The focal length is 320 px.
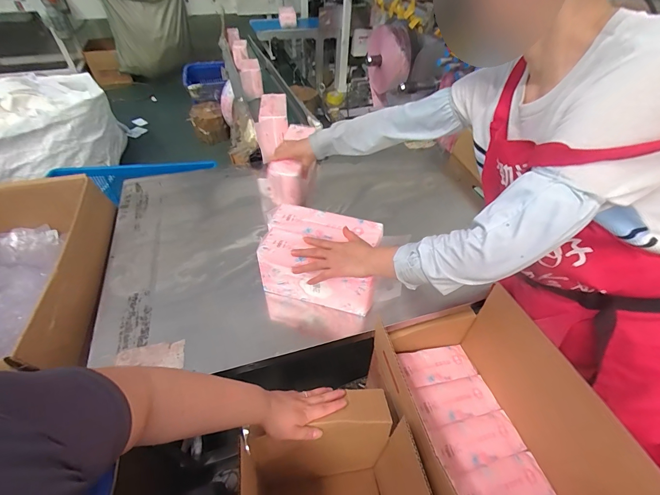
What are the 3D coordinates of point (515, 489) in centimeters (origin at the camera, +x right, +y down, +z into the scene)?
(36.5, 47.7, 63.9)

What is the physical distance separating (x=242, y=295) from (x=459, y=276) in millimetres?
595

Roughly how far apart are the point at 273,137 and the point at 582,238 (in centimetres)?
89.7

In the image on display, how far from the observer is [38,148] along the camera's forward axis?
2107 millimetres

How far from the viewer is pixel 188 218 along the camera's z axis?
950 millimetres

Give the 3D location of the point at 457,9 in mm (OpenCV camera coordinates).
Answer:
(222, -414, 563)

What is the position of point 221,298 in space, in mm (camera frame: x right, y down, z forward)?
(-292, 136, 870)

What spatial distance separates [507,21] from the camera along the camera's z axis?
571 millimetres

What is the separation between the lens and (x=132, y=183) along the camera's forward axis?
1.07m

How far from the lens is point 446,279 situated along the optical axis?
0.48 meters

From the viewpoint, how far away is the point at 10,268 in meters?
0.92

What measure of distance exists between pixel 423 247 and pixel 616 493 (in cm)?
54.6

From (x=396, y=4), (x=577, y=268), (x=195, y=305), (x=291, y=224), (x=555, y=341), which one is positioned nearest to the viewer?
(x=577, y=268)

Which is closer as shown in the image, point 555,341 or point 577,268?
point 577,268

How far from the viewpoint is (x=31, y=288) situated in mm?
822

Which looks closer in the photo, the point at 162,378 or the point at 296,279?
the point at 162,378

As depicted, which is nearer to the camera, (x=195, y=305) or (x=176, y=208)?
(x=195, y=305)

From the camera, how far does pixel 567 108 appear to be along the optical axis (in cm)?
40.1

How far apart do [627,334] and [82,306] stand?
108.6 centimetres

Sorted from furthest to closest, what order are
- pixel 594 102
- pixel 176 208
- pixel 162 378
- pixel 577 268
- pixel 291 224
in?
pixel 176 208 > pixel 291 224 > pixel 577 268 > pixel 162 378 > pixel 594 102

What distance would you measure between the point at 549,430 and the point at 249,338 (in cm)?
71.7

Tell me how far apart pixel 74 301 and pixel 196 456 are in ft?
2.50

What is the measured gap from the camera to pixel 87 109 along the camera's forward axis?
2.07 meters
